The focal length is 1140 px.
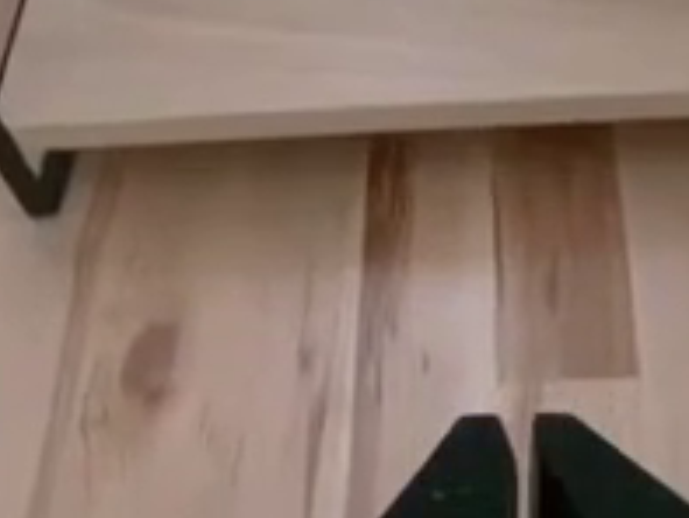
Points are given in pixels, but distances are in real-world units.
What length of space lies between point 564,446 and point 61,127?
302mm

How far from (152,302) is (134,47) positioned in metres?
0.086

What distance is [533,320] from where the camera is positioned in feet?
1.184

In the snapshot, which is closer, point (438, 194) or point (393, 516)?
point (393, 516)

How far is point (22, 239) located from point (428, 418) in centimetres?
16.0

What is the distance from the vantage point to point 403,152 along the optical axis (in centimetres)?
40.9

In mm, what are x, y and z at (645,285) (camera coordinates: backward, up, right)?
(-363, -8, 98)

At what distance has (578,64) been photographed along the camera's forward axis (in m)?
0.361

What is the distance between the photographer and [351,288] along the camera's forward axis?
37.5cm

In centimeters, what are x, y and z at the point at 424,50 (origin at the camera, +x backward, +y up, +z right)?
(-37.3, 6.8, 2.7)

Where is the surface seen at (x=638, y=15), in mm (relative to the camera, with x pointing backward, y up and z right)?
(-372, 80, 98)

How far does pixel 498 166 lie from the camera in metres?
0.401

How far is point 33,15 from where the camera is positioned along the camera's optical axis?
15.91 inches

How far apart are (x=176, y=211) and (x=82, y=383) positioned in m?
0.072

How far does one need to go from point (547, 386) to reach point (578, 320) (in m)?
0.027

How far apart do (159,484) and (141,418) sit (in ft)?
0.080

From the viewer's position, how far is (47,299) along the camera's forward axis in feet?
1.268

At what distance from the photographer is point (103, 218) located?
40.5 centimetres

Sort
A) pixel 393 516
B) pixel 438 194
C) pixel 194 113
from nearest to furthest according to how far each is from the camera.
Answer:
pixel 393 516, pixel 194 113, pixel 438 194

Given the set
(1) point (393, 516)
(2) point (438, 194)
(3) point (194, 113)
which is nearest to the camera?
(1) point (393, 516)

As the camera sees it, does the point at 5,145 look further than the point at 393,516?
Yes

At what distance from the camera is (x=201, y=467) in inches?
13.46
